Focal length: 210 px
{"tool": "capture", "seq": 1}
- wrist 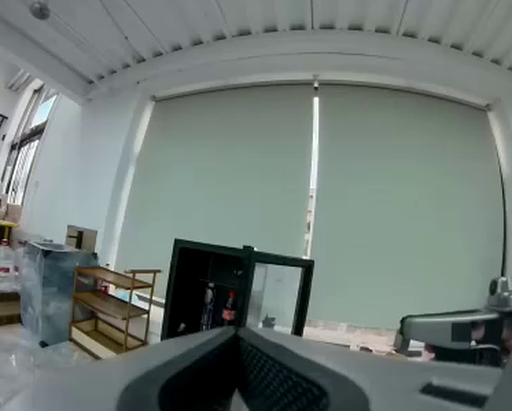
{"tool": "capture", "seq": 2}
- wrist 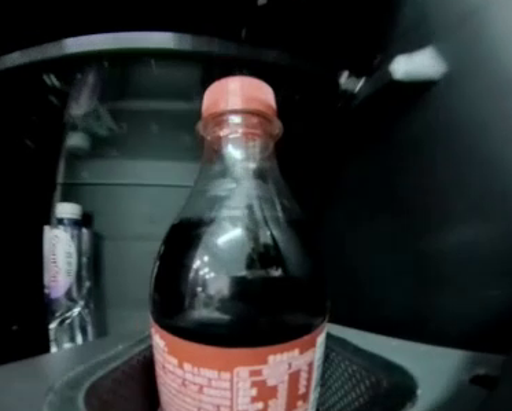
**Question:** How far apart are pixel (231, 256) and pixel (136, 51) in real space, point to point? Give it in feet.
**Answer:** Measured point to point, pixel (231, 256) and pixel (136, 51) are 1.0 ft apart.

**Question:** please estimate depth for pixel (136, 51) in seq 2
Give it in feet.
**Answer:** As far as I can tell, pixel (136, 51) in seq 2 is 0.7 ft from the camera.

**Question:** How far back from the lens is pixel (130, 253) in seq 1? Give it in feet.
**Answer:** The camera is separated from pixel (130, 253) in seq 1 by 5.8 ft.

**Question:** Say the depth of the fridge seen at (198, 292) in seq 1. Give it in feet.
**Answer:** The distance from the camera to the fridge seen at (198, 292) in seq 1 comes out to 3.4 ft.

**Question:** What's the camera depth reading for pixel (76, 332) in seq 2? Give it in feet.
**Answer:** The distance from the camera to pixel (76, 332) in seq 2 comes out to 0.6 ft.

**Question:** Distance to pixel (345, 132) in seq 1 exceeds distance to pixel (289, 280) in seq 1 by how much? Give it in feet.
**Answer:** Pixel (345, 132) in seq 1 is more remote from the camera than pixel (289, 280) in seq 1 by 2.3 ft.

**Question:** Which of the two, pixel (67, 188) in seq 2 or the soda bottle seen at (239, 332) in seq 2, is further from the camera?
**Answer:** For pixel (67, 188) in seq 2 versus the soda bottle seen at (239, 332) in seq 2, the deeper object is pixel (67, 188) in seq 2.

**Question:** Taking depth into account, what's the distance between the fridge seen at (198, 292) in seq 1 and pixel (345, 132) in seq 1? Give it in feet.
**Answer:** Taking depth into account, the fridge seen at (198, 292) in seq 1 and pixel (345, 132) in seq 1 are 5.3 ft apart.

